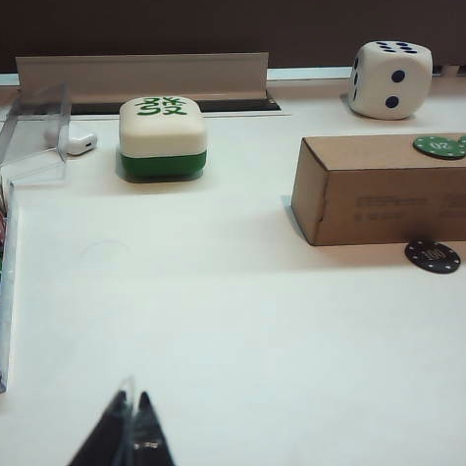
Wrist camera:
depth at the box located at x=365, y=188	330 mm
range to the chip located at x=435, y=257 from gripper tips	324 mm
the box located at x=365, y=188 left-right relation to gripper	right
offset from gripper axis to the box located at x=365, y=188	148 mm to the right, 53 mm down
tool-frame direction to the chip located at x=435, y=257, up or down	down
